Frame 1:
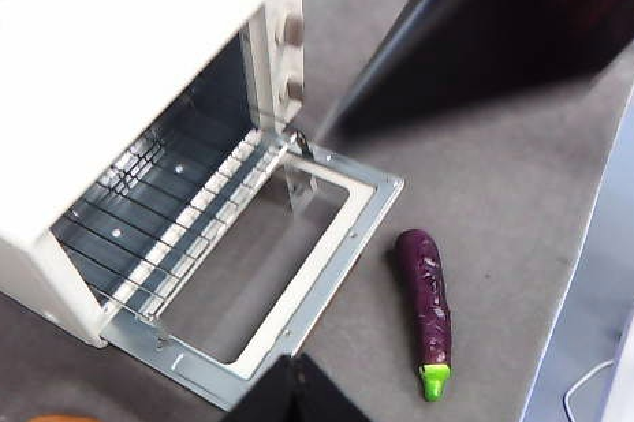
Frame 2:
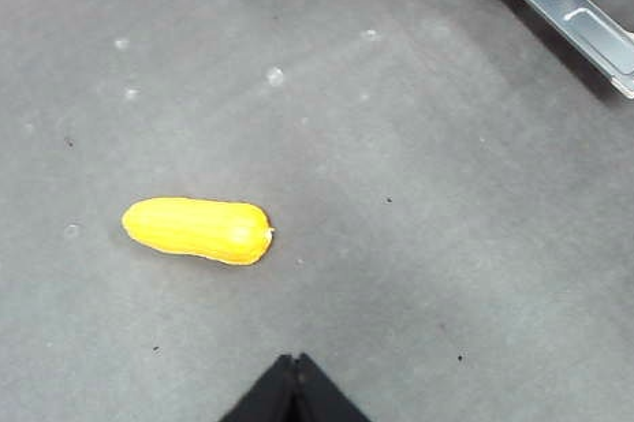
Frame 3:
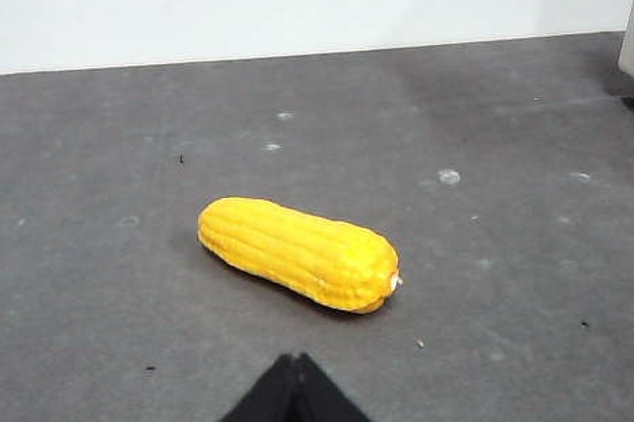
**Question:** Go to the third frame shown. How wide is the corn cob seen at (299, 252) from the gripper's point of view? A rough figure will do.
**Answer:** about 42 millimetres

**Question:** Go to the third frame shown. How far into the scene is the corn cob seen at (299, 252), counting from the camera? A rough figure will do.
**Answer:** about 321 millimetres

